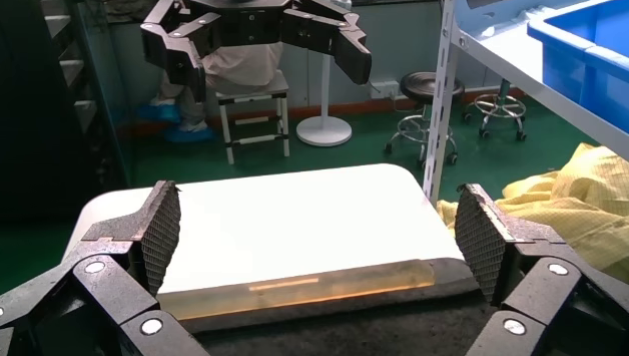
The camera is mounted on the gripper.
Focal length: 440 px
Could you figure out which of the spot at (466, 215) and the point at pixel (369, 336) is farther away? The point at pixel (369, 336).
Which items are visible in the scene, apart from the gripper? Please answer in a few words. White-topped slab, stools, blue bin, shelf, yellow fabric, seated person
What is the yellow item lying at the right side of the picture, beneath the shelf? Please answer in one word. Cloth
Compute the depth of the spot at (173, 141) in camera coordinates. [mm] 2742 mm.
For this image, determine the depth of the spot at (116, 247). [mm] 108 mm.
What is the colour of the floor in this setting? The floor is green.
